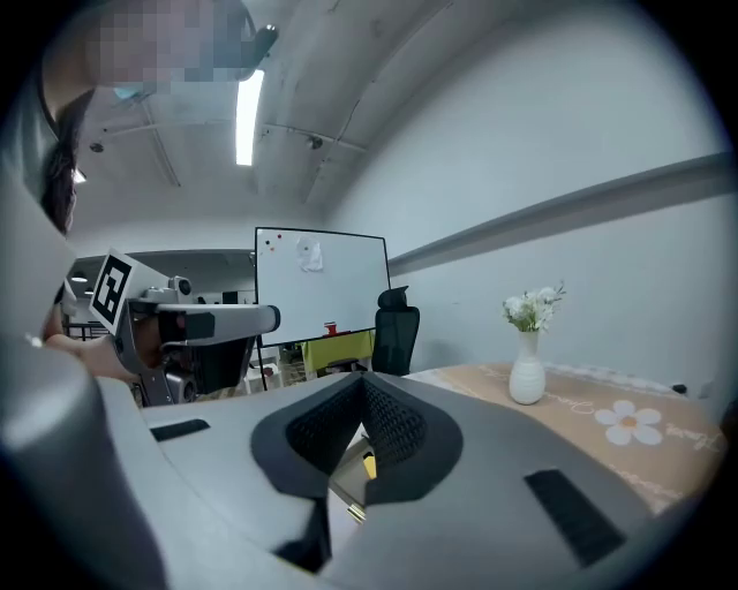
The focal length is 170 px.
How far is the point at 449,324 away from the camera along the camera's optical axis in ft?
4.396

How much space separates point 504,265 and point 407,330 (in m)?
0.768

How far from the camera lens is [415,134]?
126.2cm

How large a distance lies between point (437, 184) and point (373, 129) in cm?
128.7

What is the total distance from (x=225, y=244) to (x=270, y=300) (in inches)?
83.98

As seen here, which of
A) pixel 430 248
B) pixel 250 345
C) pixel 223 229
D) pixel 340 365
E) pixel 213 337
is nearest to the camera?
pixel 213 337

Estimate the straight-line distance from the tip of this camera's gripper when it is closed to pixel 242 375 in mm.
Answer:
144

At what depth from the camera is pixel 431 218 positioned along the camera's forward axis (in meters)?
1.259

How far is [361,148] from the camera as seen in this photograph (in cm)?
188.1

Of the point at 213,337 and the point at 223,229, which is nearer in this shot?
the point at 213,337

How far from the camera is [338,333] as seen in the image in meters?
1.407

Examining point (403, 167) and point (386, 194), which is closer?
point (403, 167)

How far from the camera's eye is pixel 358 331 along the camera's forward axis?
1.502 m

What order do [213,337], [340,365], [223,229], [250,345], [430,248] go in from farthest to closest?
1. [223,229]
2. [430,248]
3. [340,365]
4. [250,345]
5. [213,337]

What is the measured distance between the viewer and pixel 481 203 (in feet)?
3.002

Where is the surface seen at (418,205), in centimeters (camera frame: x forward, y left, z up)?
(136.2, -44.2, 71.4)

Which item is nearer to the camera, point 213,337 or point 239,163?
point 213,337

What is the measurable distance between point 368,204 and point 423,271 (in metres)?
1.086

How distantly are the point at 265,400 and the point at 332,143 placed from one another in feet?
8.263

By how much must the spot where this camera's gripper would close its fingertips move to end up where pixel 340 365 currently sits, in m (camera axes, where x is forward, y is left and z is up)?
(1.175, 0.189, -0.541)

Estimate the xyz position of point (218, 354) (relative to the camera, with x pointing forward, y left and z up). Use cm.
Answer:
(13.5, 14.4, -6.4)

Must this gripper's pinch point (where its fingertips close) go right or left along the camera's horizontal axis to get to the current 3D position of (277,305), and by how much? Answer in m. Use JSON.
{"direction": "left", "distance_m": 0.642}

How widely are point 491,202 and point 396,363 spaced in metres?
1.215

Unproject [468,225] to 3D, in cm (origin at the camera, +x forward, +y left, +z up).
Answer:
(101.1, -67.6, 42.4)

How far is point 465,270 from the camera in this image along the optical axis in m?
1.198

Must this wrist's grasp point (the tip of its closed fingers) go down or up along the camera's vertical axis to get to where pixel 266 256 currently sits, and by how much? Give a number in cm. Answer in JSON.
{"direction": "up", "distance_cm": 30.0}

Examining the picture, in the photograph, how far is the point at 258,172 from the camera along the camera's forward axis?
211.9 cm
